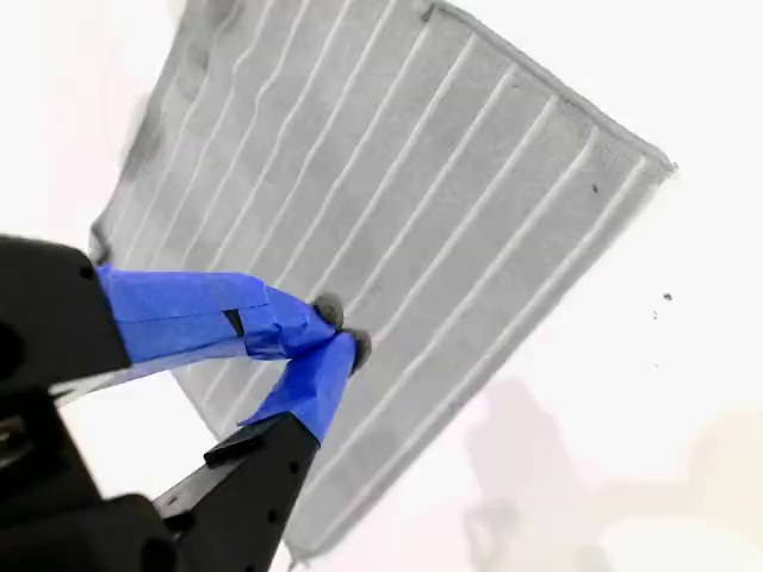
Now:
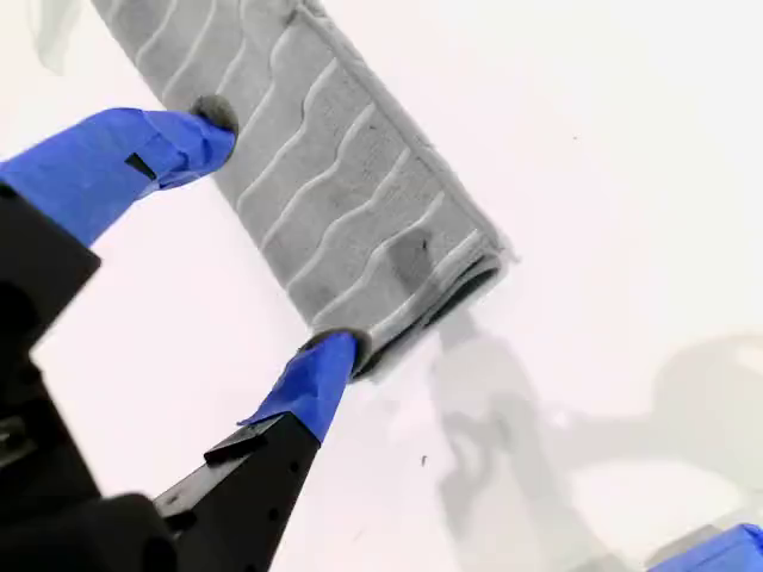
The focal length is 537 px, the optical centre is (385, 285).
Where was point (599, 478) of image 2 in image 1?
out of view
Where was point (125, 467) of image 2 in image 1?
out of view
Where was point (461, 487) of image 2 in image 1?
out of view
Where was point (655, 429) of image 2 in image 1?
out of view
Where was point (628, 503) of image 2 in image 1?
out of view
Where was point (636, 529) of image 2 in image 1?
out of view
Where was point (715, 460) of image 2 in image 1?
out of view
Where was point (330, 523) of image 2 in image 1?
out of view
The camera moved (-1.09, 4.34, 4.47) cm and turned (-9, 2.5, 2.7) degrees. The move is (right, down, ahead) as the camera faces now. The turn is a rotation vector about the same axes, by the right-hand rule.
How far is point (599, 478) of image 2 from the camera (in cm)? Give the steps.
In image 1: out of view, so can't triangulate
Depth by eye ≈ 20.4 cm
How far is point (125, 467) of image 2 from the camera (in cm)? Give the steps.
In image 1: out of view, so can't triangulate
Depth by eye ≈ 30.6 cm
